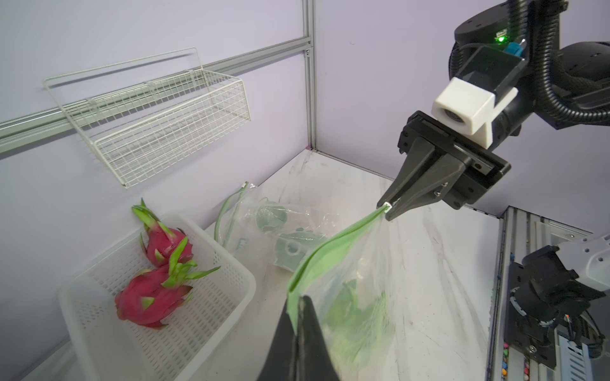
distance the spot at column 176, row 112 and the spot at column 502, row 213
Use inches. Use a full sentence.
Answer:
The spot at column 502, row 213 lies at a distance from the spot at column 176, row 112 of about 38.5 in.
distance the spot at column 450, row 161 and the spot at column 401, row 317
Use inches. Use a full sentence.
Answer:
The spot at column 401, row 317 lies at a distance from the spot at column 450, row 161 of about 15.3 in.
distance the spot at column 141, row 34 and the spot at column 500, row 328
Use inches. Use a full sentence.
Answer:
The spot at column 500, row 328 lies at a distance from the spot at column 141, row 34 of about 35.1 in.
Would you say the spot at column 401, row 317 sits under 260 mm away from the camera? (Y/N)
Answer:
N
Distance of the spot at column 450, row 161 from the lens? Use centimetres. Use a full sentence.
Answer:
Seen from the camera, the spot at column 450, row 161 lies at a depth of 20.7 cm.
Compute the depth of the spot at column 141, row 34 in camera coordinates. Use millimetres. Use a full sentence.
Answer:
From where the picture was taken, the spot at column 141, row 34 is about 406 mm away.
